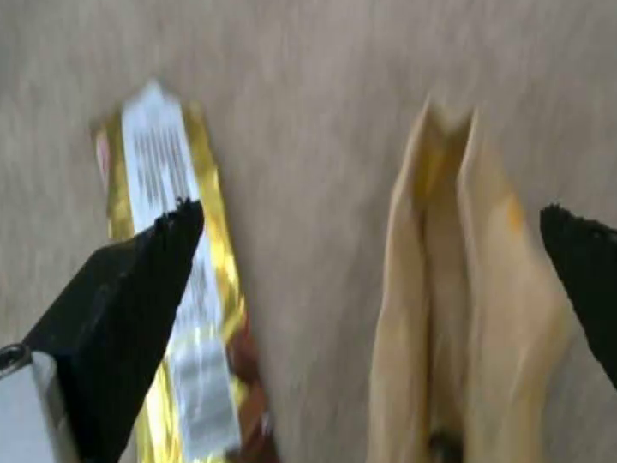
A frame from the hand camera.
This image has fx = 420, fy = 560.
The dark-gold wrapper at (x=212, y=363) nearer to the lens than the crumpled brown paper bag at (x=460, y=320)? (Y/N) N
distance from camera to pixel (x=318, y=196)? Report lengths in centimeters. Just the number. 24.7
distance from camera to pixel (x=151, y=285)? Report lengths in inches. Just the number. 3.8
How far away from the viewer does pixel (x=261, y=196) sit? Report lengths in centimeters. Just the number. 25.5
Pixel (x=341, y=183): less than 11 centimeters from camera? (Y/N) N
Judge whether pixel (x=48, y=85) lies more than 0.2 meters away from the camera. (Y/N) Y
